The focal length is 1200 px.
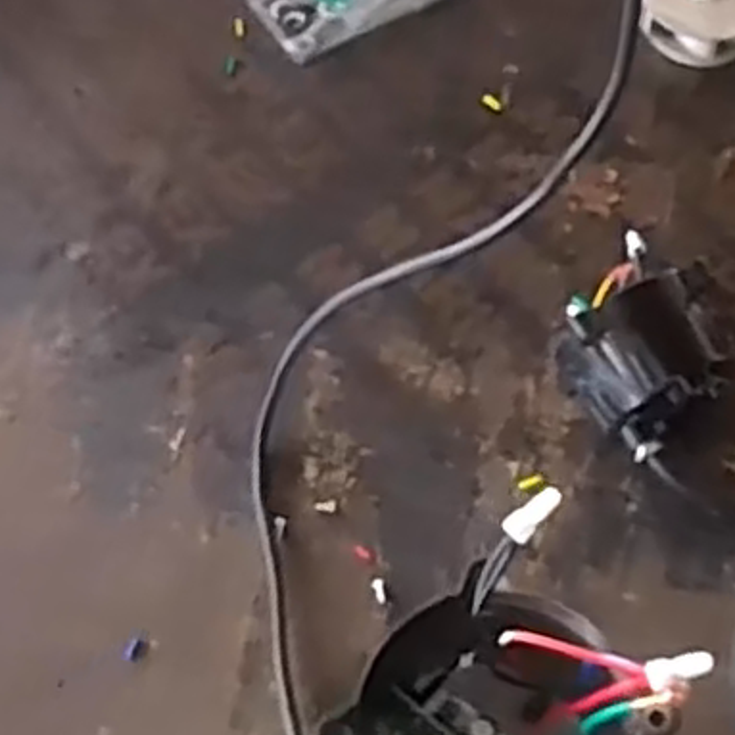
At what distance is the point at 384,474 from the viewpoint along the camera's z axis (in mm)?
711

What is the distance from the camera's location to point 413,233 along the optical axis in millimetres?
776

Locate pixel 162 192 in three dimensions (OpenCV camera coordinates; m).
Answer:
(-0.136, -0.116, 0.817)

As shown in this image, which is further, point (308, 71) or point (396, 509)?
point (308, 71)

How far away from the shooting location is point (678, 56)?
82.1cm

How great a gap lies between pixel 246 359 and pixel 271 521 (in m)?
0.105

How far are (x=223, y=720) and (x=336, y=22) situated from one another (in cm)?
47.9

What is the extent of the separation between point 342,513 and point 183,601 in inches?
3.98

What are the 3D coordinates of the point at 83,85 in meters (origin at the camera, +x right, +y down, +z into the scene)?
(-0.198, -0.198, 0.865)

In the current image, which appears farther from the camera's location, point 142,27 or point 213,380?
point 142,27

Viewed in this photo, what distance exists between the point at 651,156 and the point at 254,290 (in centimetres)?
27.9

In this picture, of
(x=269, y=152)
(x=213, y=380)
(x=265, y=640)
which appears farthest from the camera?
(x=269, y=152)

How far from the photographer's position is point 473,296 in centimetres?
76.3

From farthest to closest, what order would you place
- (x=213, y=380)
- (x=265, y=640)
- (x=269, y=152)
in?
1. (x=269, y=152)
2. (x=213, y=380)
3. (x=265, y=640)

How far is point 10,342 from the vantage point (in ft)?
2.546

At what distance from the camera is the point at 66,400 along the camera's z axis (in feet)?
2.482

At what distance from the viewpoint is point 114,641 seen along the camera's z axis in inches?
26.89

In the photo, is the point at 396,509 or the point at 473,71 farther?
the point at 473,71

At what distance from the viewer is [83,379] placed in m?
0.761

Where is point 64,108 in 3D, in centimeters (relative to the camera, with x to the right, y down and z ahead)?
(-20.8, -17.9, 85.3)

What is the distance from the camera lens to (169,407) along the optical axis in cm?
74.0

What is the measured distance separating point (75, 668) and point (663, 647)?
0.325 m

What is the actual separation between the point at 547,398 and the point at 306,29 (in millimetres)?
323
